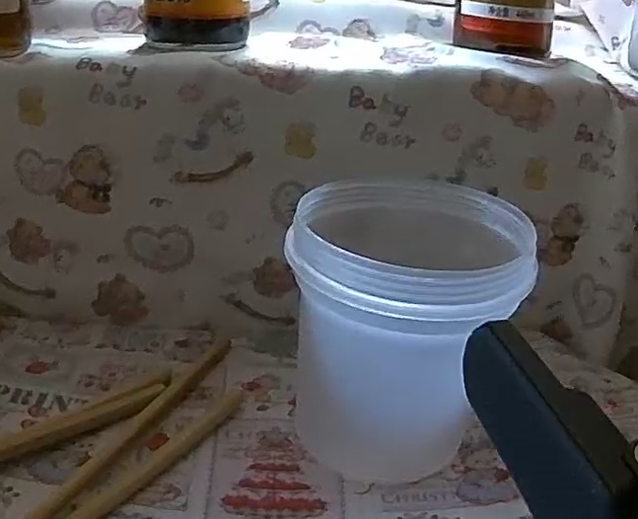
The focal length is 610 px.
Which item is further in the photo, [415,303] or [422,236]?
[422,236]

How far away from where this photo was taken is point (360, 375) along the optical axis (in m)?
0.219

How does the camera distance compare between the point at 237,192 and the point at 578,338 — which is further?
the point at 578,338

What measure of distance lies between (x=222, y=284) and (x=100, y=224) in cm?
7.2

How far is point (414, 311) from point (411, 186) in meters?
0.090

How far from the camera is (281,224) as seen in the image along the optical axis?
1.009 feet

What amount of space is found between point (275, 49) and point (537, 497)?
0.267 metres

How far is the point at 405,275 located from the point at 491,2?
20.2cm

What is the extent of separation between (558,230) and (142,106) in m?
0.239

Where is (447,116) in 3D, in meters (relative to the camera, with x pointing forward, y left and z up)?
(0.293, -0.065, 0.069)

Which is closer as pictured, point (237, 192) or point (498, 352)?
point (498, 352)

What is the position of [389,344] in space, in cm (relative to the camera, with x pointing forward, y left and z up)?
(20.6, -2.4, -2.9)

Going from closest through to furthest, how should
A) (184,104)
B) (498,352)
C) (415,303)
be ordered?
(498,352) < (415,303) < (184,104)

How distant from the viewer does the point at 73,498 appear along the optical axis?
213 millimetres

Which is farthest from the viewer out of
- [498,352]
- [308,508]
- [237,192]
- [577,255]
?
[577,255]

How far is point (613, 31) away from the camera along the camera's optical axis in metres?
0.365

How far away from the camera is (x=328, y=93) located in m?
0.280

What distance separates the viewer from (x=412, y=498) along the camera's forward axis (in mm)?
235

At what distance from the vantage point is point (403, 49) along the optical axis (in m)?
0.322

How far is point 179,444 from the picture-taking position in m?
0.245

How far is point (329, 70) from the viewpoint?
279 mm

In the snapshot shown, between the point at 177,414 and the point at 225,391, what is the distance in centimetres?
2.8

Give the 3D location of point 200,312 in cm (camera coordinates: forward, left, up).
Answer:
(32.6, 6.3, -2.9)
